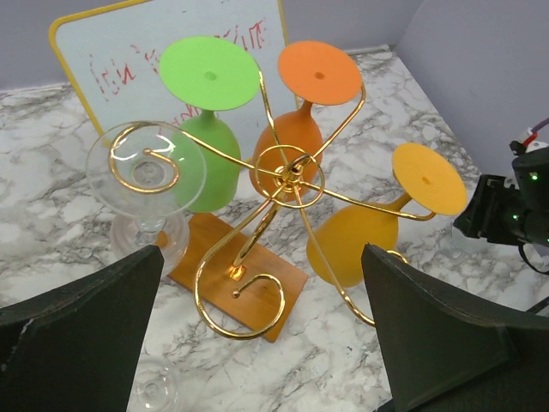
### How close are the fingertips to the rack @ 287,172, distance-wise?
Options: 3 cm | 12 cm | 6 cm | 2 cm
12 cm

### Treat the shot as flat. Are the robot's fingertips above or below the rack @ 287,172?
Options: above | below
below

